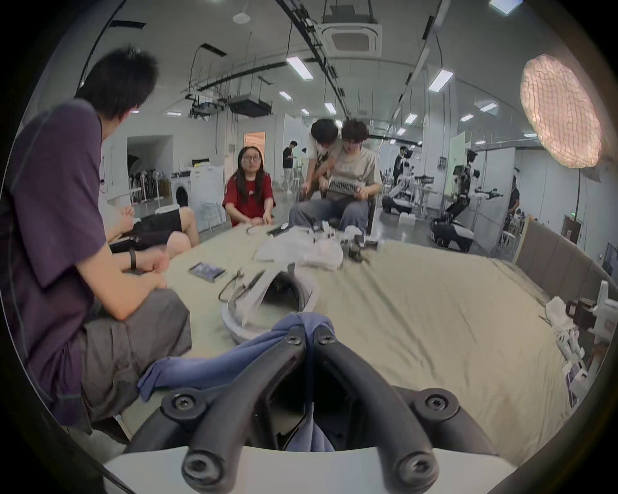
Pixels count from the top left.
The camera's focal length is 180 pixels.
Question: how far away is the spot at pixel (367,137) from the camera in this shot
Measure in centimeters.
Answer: Around 126.4 centimeters

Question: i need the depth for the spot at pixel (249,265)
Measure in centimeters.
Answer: Around 66.4 centimeters

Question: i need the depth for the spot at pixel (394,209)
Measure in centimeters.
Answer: Around 370.6 centimeters

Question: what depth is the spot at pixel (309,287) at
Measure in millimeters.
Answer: Around 458 millimeters

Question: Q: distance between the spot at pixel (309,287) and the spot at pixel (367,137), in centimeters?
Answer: Around 136.3 centimeters

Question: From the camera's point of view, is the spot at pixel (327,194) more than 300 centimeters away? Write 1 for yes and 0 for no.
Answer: 0

